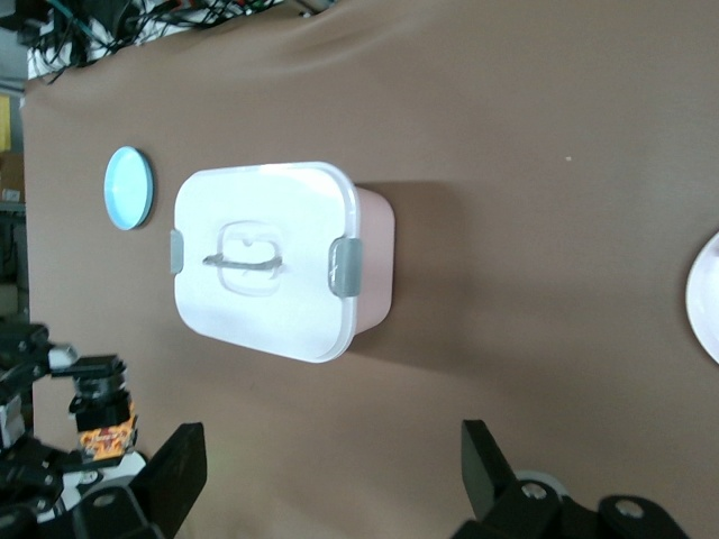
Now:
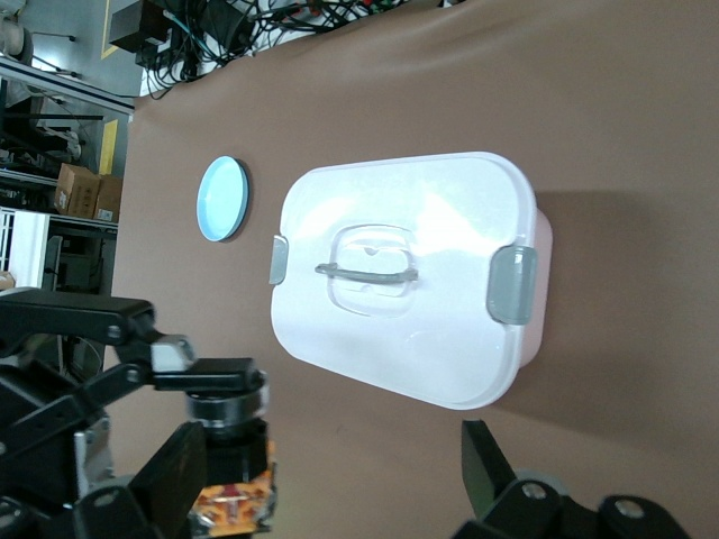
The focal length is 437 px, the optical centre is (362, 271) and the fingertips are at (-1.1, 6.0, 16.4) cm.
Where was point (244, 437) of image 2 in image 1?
[112, 401]
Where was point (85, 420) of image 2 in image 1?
[5, 399]
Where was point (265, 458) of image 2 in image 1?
[128, 412]
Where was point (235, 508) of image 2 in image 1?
[109, 442]
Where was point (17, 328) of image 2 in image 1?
out of view
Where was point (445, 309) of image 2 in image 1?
[302, 287]
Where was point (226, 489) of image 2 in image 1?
[102, 430]
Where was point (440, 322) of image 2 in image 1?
[300, 298]
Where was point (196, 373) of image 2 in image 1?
[78, 366]
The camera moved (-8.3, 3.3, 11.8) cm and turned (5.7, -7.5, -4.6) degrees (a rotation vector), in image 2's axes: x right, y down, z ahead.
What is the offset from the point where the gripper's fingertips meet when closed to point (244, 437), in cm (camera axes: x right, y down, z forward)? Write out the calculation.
Match in image 1: (112, 401)
Lens distortion: small
With the camera's turn undone = (112, 401) rotated by (-5.7, 7.5, 4.6) degrees = (166, 422)
Shift in x = 166 − 244 = -78 px
Pixels from centre = 166 − 362 = -196 px
Depth = (focal length × move right − pixels from centre × move ahead) ÷ shift = (437 × (-8.3) − (-196) × 11.8) ÷ (-78) = (-3627.1 − (-2312.8)) ÷ (-78) = -1314.3 ÷ (-78) = 16.8 cm
Right of the camera = (x − centre x) × depth ÷ focal length = (244 − 362) × 16.8 ÷ 437 = -4.5 cm
Down from the camera = (y − centre y) × depth ÷ focal length = (437 − 271) × 16.8 ÷ 437 = 6.4 cm
From the fingertips = (right, down, depth) − fingertips = (-4.5, 6.4, 16.8) − (-1.1, 6.0, 16.4) = (-3.4, 0.4, 0.4) cm
If I closed now, would that point be between the fingertips? maybe
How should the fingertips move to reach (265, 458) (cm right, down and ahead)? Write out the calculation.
Match in image 1: (128, 412)
Lens distortion: small
With the camera's turn undone = (128, 412) rotated by (-5.7, 7.5, 4.6) degrees = (179, 435)
Shift in x = 179 − 265 = -86 px
Pixels from centre = 179 − 362 = -183 px
Depth = (focal length × move right − pixels from centre × move ahead) ÷ shift = (437 × (-8.3) − (-183) × 11.8) ÷ (-86) = (-3627.1 − (-2159.4)) ÷ (-86) = -1467.7 ÷ (-86) = 17.1 cm
Right of the camera = (x − centre x) × depth ÷ focal length = (265 − 362) × 17.1 ÷ 437 = -3.8 cm
Down from the camera = (y − centre y) × depth ÷ focal length = (458 − 271) × 17.1 ÷ 437 = 7.3 cm
From the fingertips = (right, down, depth) − fingertips = (-3.8, 7.3, 17.1) − (-1.1, 6.0, 16.4) = (-2.7, 1.3, 0.7) cm
If I closed now, would that point be between the fingertips? maybe
